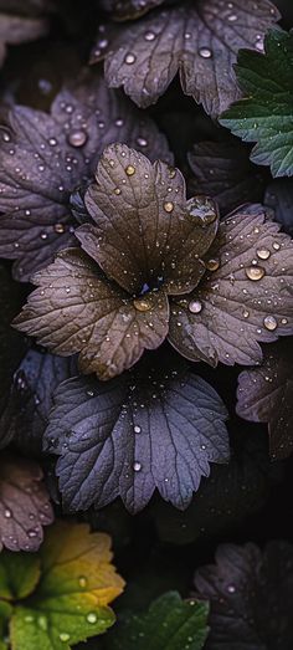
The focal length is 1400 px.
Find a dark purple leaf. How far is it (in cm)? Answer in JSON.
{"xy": [135, 436], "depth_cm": 39.2}
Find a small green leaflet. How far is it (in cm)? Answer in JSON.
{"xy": [164, 627], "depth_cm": 42.1}
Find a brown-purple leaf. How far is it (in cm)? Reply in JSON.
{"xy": [92, 316], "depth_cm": 38.3}
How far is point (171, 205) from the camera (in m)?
0.39
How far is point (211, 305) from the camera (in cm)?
38.9
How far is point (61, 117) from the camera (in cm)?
44.8
